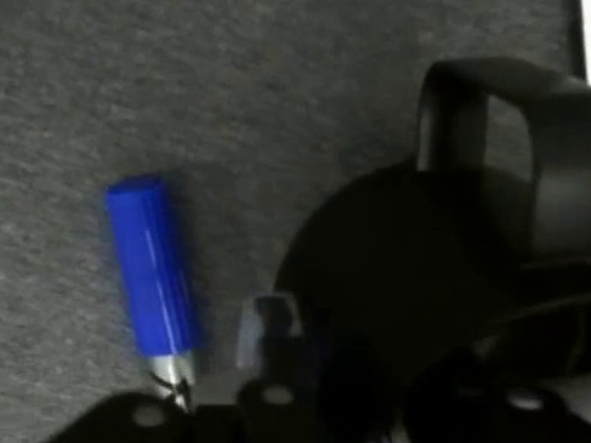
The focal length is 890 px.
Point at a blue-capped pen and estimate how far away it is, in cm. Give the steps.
Position in the image: (146, 237)
Endpoints: (126, 299), (188, 286)
Size in pixels = sqrt((188 - 126)^2 + (299 - 286)^2) = 63 px
Actual size: about 1.7 cm
Depth = focal length * actual size / size in pixels = 890 * 1.7 / 63 = 24.0 cm
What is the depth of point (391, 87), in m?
0.236
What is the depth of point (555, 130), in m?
0.149
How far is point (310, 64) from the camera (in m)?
0.233
